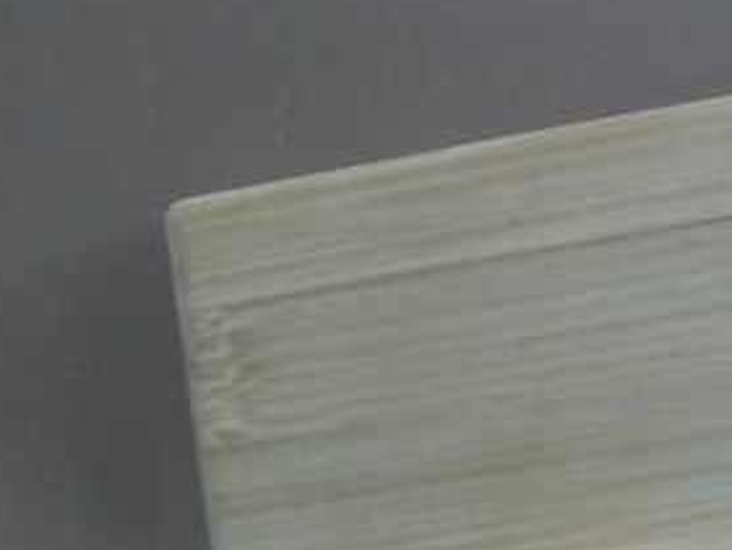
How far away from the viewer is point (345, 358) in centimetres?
20.3

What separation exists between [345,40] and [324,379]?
6.3 cm

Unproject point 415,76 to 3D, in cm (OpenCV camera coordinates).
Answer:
(0.9, -3.6, 21.9)

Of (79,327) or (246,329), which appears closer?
(246,329)

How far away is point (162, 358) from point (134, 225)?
0.082ft

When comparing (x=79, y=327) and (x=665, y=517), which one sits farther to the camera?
(x=79, y=327)

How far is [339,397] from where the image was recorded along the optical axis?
20.3 cm

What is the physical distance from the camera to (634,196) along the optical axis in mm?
197

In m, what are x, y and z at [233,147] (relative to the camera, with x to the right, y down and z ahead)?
(-0.025, -0.024, 0.224)

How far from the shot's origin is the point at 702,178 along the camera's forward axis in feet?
0.642

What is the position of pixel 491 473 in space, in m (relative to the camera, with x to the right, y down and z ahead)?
(0.020, 0.032, 0.200)

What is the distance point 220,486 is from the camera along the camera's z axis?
0.677 ft

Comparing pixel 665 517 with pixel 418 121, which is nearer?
pixel 665 517

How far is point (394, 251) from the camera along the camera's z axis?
0.203 metres

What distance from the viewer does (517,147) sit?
0.658ft

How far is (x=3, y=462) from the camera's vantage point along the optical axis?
0.230 metres

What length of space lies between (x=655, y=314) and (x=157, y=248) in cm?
9.1

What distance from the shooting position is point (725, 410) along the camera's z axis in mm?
195

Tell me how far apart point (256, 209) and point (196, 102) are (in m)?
0.031

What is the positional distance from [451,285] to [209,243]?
42 millimetres
